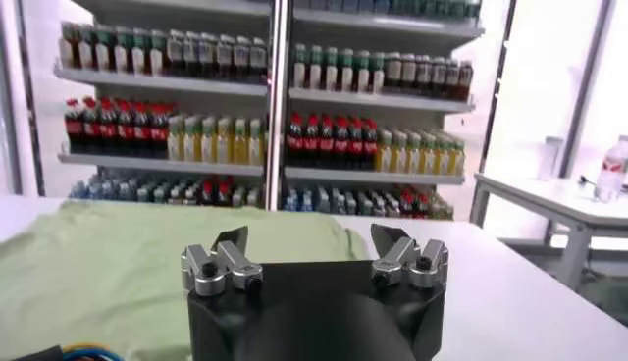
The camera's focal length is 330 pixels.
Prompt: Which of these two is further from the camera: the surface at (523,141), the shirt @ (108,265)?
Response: surface at (523,141)

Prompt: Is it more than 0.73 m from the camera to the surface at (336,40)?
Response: Yes

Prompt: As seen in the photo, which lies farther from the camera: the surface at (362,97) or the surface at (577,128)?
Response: surface at (577,128)

